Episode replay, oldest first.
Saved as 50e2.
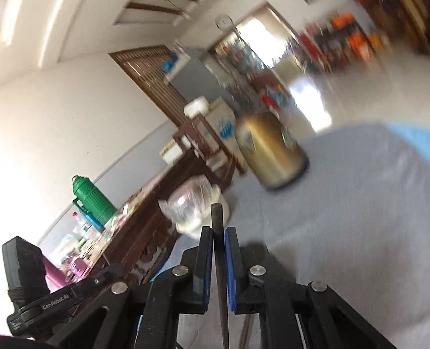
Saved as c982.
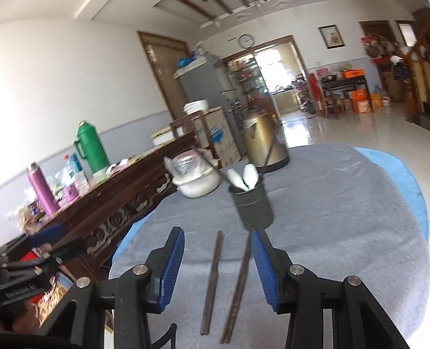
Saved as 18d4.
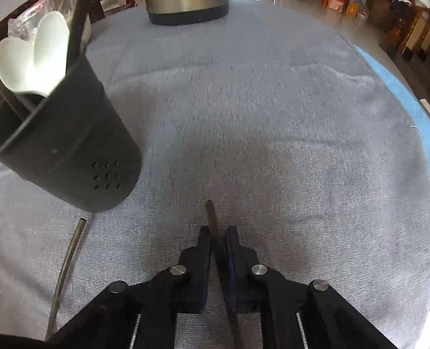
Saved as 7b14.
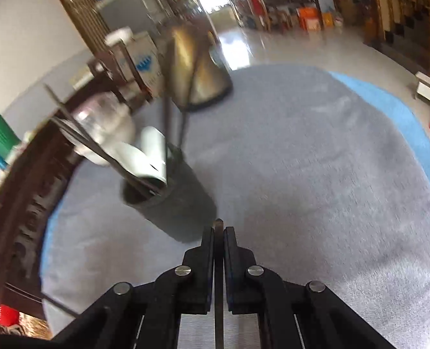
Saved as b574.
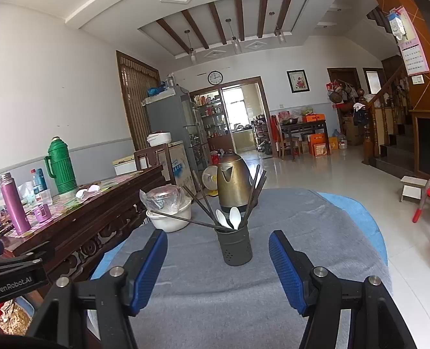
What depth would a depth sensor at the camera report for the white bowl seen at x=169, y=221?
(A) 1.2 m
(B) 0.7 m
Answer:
B
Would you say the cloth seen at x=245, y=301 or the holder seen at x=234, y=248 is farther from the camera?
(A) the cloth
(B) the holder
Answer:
B
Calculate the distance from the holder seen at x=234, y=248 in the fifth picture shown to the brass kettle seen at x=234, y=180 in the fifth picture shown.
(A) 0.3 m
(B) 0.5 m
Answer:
A
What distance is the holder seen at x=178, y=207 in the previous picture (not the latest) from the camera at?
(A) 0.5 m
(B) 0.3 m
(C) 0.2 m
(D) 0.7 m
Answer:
C
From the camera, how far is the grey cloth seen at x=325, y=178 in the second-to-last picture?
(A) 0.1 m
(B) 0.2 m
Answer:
B
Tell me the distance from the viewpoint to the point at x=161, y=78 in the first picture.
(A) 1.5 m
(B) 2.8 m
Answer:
B
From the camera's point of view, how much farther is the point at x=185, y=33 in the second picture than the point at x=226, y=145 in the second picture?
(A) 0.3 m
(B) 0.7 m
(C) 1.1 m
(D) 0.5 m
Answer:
B
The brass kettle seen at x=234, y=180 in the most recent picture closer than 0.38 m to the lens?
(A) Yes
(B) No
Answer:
B
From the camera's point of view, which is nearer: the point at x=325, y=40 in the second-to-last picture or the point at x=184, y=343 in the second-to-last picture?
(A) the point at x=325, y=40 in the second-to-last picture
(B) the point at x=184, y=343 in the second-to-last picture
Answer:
B
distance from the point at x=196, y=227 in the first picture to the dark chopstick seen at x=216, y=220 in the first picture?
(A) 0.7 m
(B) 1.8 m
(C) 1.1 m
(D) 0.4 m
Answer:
D
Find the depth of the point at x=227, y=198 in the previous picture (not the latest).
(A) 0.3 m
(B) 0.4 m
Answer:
A
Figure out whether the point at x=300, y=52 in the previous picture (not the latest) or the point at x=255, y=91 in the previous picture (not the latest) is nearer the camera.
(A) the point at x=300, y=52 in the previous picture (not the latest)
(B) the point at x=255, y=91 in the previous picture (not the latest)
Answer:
B
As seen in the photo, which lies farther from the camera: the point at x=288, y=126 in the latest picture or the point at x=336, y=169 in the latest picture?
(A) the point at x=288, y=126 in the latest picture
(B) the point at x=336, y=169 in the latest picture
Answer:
A
